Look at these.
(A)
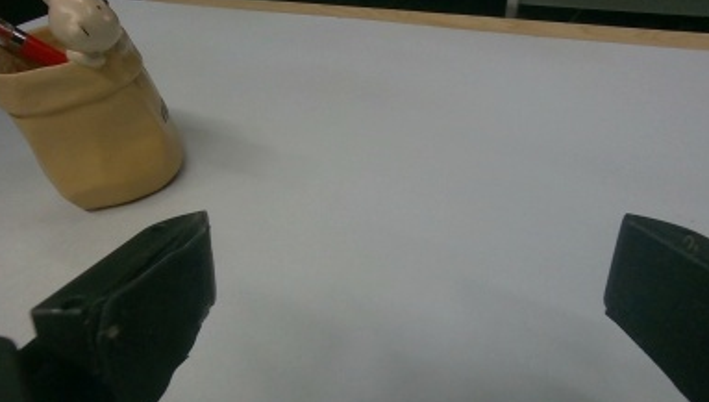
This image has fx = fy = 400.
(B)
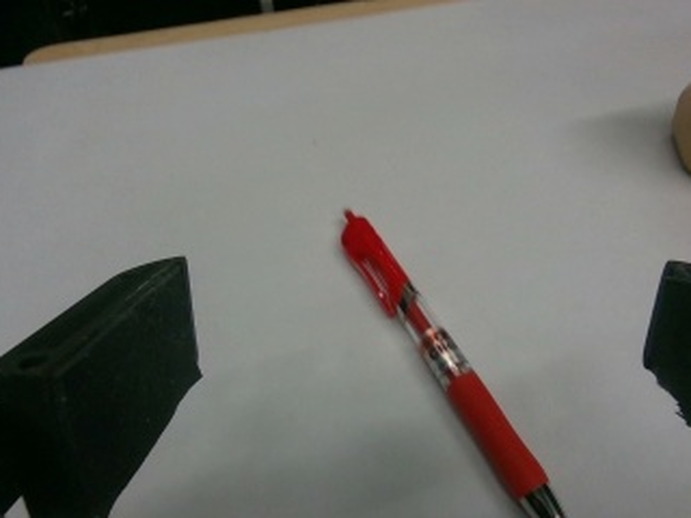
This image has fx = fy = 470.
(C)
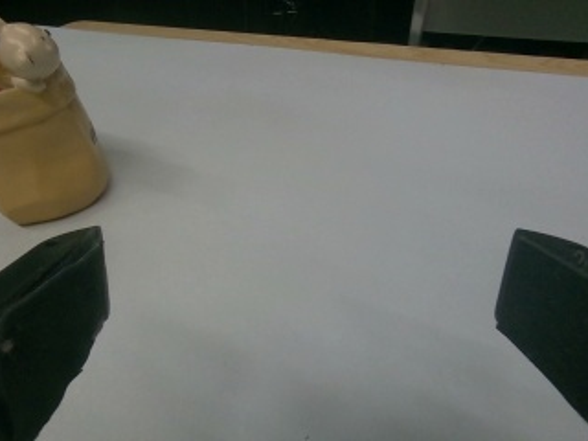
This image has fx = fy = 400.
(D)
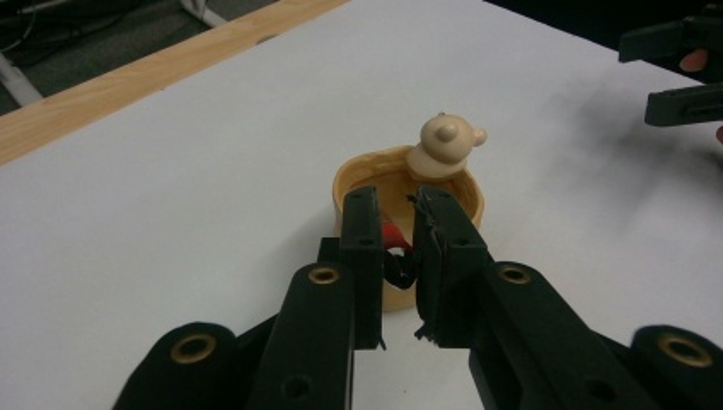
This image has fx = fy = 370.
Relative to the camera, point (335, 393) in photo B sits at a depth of 16 cm.
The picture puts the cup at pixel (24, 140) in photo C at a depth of 19 cm.
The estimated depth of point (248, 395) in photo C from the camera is 15 cm.
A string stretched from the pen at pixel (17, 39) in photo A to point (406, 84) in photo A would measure 23 cm.
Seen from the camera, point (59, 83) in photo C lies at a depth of 20 cm.
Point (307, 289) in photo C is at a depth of 19 cm.
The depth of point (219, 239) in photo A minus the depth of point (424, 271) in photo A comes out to 3 cm.
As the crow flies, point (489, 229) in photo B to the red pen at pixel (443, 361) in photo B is 8 cm.
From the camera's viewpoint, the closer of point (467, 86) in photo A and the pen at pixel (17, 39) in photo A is the pen at pixel (17, 39) in photo A.
